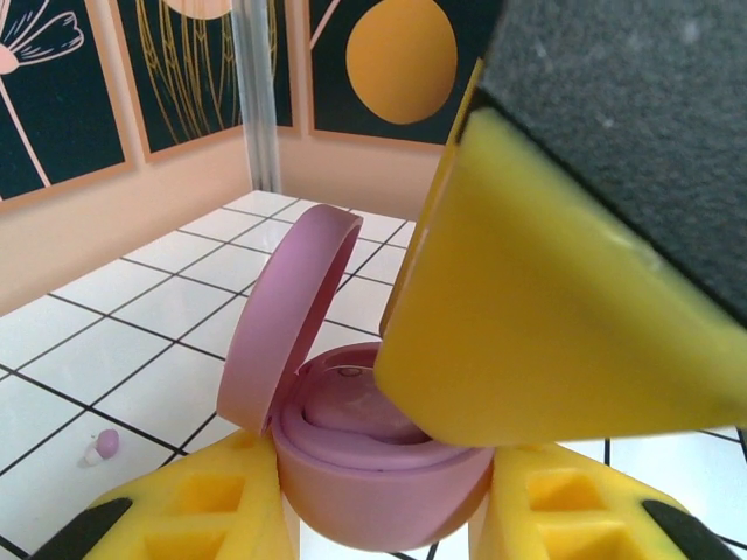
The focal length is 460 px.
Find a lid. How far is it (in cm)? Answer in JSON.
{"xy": [294, 291], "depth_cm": 6.3}
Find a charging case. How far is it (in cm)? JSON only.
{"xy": [371, 483], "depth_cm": 6.4}
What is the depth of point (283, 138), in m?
0.833
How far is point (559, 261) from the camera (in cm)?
3.8
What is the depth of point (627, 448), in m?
0.361
